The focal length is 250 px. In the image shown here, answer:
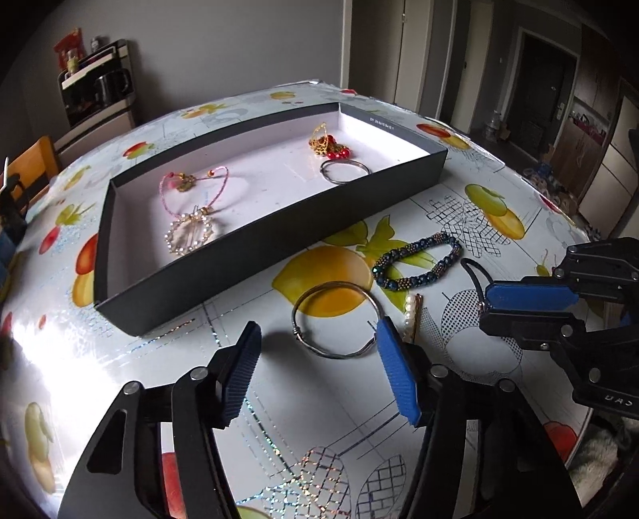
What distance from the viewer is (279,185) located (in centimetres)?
20.9

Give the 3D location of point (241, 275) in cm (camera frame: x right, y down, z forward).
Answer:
(-4.8, 0.7, 14.5)

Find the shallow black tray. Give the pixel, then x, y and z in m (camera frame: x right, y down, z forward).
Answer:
(279, 236), at (-0.024, -0.016, 0.142)

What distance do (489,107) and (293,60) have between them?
298.4 cm

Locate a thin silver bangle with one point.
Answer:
[334, 318]

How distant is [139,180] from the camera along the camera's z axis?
19.3 cm

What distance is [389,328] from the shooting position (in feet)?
0.344

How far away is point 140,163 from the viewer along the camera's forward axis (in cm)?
18.4

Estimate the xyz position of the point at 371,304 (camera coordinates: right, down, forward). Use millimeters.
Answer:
(30, 23, 141)

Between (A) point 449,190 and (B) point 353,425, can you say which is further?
(A) point 449,190

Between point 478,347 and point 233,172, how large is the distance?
0.838 ft

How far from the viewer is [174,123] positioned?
0.382 m

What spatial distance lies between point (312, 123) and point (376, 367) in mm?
285

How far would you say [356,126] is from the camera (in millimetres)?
275

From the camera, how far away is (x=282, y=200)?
195 mm

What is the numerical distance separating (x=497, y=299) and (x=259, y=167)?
231 mm

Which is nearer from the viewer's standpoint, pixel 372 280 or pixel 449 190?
pixel 372 280

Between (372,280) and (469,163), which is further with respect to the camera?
(469,163)

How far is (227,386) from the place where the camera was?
7.1 cm
